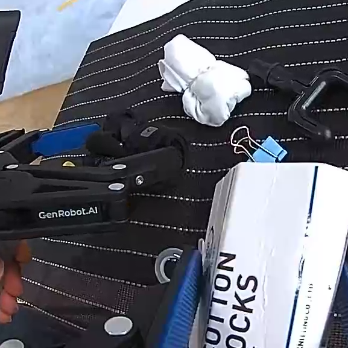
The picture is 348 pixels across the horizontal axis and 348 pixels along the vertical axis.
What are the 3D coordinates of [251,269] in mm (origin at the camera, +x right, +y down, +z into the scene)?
(20, 26, 95)

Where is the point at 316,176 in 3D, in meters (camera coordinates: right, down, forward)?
(0.036, 0.001, 0.090)

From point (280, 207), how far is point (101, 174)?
10.7cm

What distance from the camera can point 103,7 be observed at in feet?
2.035

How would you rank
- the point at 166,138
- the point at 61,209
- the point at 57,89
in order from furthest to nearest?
1. the point at 57,89
2. the point at 166,138
3. the point at 61,209

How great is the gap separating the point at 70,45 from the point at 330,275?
0.683 meters

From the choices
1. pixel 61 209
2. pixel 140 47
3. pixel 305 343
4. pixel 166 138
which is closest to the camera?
pixel 305 343

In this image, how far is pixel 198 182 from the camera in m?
0.241

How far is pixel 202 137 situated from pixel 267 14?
120 mm

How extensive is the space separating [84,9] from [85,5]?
0.64 inches

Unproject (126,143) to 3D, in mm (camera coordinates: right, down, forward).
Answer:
(-31, -20, 240)

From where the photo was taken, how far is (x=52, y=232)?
16.2 centimetres

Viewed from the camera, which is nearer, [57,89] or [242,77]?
[242,77]

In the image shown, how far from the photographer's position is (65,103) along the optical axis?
403 mm

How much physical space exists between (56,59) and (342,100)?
631 millimetres

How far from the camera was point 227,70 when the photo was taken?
23.6 centimetres

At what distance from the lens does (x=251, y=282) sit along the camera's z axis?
0.308 ft

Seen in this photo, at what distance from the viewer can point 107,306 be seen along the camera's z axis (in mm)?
237

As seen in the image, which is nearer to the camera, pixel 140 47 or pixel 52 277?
pixel 52 277

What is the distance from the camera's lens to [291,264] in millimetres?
88

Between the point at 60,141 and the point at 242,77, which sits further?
the point at 60,141

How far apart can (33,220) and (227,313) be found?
0.102 meters

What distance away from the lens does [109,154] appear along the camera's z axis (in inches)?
9.89
